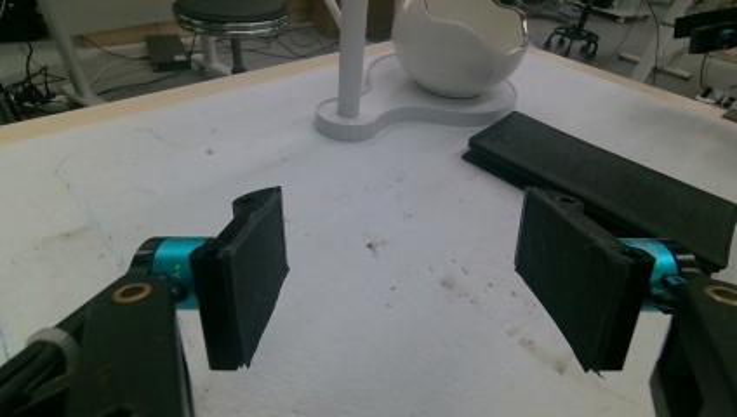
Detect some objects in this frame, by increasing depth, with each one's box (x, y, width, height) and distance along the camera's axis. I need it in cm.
1. black rectangular case: [464, 111, 273, 160]; 27.6 cm
2. black floor box: [144, 35, 47, 36]; 192.4 cm
3. black office chair: [544, 0, 56, 61]; 276.7 cm

